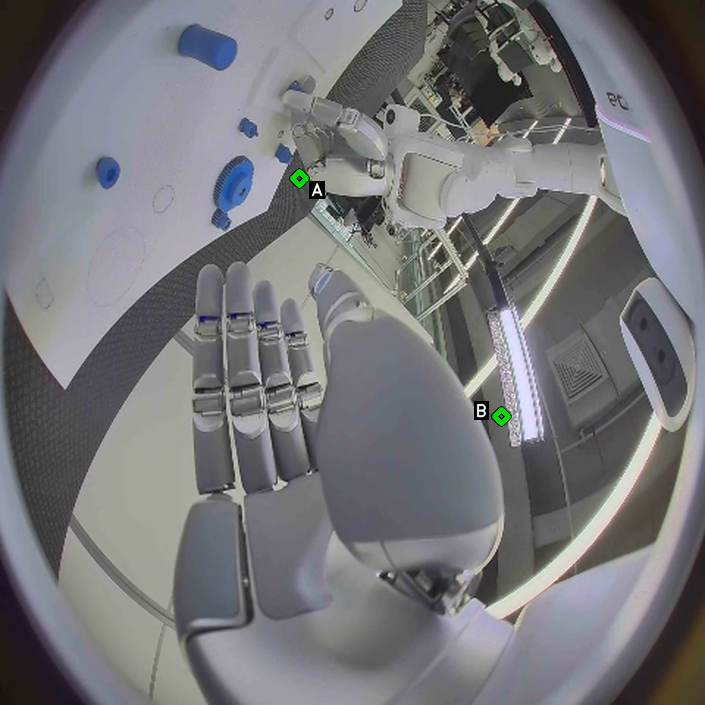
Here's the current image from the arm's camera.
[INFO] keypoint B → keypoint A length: 2.7m
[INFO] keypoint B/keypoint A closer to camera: keypoint A
